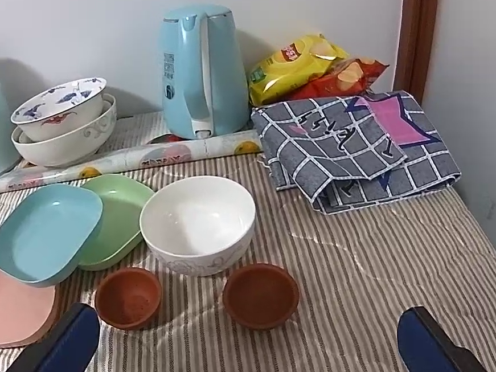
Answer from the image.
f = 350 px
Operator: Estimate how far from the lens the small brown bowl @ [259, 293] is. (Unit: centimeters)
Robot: about 33.8 cm
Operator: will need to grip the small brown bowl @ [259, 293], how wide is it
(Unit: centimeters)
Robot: about 7.0 cm
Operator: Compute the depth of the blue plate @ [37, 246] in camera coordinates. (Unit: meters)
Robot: about 0.370 m
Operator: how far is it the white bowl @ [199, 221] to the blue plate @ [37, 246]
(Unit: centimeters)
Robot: about 20.6 cm
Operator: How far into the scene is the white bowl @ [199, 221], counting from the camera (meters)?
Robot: about 0.409 m
